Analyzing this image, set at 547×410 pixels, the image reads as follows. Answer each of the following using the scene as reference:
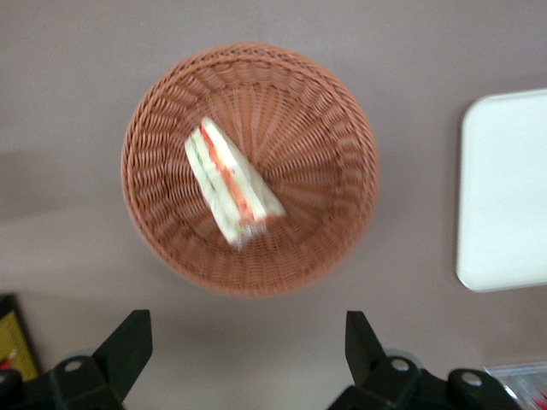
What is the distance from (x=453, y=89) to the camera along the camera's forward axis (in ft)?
1.321

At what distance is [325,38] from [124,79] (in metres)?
0.243

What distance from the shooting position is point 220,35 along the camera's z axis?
15.07 inches

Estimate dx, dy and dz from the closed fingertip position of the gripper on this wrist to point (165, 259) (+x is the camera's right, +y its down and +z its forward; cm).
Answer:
(-12.4, 0.9, 24.3)

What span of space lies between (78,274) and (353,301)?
1.303ft

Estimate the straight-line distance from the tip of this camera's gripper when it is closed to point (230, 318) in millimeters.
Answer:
350

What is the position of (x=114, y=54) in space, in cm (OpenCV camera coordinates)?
(-18.9, -18.2, 38.7)

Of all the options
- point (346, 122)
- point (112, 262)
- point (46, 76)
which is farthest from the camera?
point (112, 262)

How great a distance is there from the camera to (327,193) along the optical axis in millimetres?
425

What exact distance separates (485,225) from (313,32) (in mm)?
340

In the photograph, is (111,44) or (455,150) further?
(455,150)

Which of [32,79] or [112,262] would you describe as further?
[112,262]

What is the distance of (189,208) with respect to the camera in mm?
430

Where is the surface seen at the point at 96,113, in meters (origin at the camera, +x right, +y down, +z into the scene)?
(-0.221, -0.118, 0.405)

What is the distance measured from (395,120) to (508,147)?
153 millimetres

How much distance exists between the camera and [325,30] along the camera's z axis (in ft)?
1.254

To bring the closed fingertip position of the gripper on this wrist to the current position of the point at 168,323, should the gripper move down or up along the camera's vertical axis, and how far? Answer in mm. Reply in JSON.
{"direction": "down", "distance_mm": 117}

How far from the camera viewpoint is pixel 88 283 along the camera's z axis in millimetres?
472

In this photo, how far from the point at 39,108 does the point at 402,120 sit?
447mm

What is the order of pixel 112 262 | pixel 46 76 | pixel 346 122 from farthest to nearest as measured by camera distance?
1. pixel 112 262
2. pixel 46 76
3. pixel 346 122

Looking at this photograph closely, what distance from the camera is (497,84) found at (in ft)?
1.319

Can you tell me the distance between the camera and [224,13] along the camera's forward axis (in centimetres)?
37.6

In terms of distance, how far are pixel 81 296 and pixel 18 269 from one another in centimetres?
9.2

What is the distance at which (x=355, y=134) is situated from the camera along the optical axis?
366mm

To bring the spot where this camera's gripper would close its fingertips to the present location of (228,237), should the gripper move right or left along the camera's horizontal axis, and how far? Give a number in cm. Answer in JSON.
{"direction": "left", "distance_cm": 3.3}

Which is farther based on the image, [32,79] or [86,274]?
[86,274]

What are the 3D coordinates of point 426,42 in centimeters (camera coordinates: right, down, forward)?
(17.7, -19.7, 38.7)
